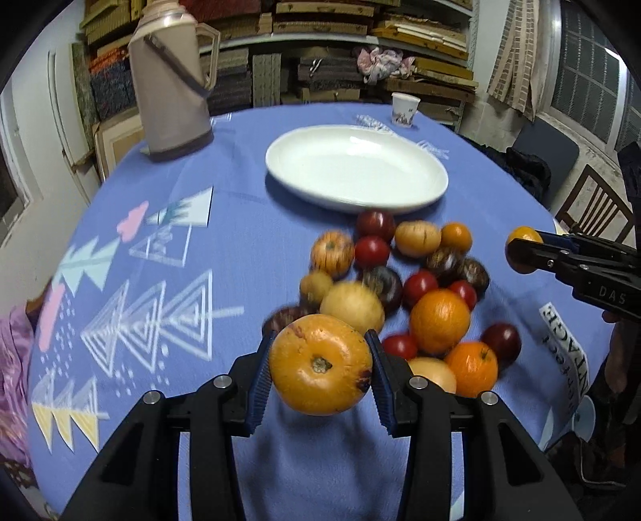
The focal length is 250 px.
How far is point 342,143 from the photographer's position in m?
0.391

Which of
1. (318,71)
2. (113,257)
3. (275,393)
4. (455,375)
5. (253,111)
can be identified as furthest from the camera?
(318,71)

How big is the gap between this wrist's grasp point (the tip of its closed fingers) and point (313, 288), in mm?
64

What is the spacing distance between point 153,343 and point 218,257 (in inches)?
4.28

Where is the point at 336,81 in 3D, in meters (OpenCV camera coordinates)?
(0.089, -1.123, 1.130)

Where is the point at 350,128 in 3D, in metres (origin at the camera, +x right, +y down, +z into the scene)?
(0.052, -0.263, 0.392)

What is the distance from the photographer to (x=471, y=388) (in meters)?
0.127

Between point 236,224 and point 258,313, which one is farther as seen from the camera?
point 236,224

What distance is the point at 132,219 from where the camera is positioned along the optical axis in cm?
28.0

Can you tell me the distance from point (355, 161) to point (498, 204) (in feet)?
0.820

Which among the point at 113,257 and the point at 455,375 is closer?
the point at 455,375

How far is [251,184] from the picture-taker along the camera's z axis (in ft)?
1.055

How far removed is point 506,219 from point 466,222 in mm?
97

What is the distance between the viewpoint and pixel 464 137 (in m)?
1.432

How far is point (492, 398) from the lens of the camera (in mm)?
61

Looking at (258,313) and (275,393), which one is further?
(258,313)

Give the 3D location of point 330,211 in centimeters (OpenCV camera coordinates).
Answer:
(1.0, -7.2, 28.4)

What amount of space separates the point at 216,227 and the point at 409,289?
0.218 metres

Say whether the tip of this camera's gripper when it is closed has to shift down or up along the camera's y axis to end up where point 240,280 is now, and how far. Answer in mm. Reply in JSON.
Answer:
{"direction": "up", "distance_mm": 27}

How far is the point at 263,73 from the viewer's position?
1.030 meters

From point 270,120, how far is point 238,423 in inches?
25.05

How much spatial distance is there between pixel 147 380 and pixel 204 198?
9.71 inches

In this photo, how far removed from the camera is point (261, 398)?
0.082m

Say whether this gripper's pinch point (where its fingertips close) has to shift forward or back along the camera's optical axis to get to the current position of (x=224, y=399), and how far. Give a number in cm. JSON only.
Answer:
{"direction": "back", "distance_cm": 6.2}

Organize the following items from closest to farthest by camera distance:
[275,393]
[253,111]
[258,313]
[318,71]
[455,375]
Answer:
[455,375]
[275,393]
[258,313]
[253,111]
[318,71]

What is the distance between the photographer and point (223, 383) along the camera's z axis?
7.4 centimetres

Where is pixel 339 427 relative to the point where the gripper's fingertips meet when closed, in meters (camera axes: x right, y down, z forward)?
(0.012, 0.068, 0.011)
